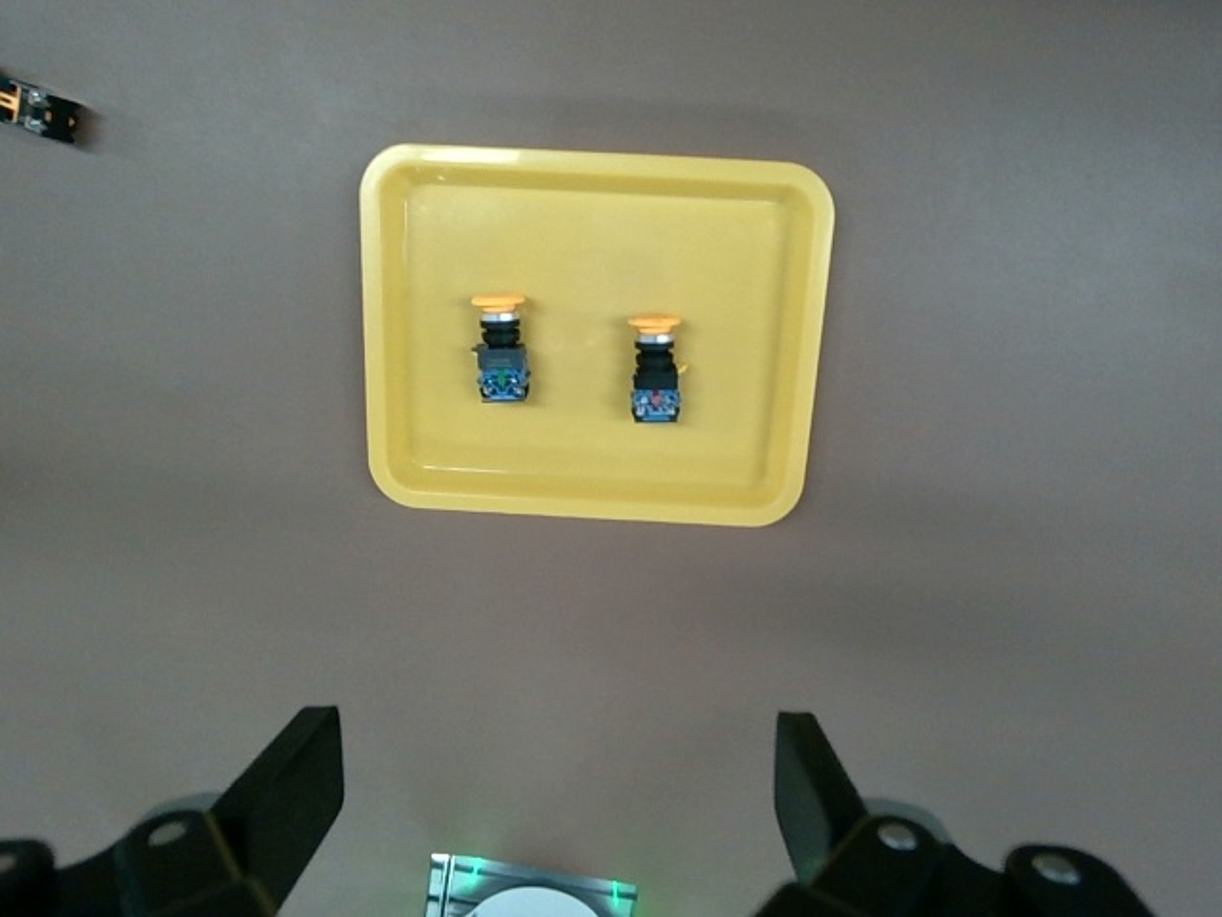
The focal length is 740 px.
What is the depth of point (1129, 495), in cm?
58.4
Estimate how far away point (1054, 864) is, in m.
0.096
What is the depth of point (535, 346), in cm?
57.1
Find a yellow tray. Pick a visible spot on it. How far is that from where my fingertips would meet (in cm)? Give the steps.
Where the fingertips would meet: at (567, 730), depth ≈ 16.4 cm
Yellow tray: at (600, 195), depth ≈ 54.2 cm
Forward = object depth − fingertip depth = 54.2 − 16.4 = 37.8 cm
Right of the fingertips ≈ -0.1 cm
Down from the fingertips ≈ -25.5 cm
Total distance = √(forward² + right² + down²) = √(37.8² + (-0.1)² + (-25.5)²) = 45.6 cm
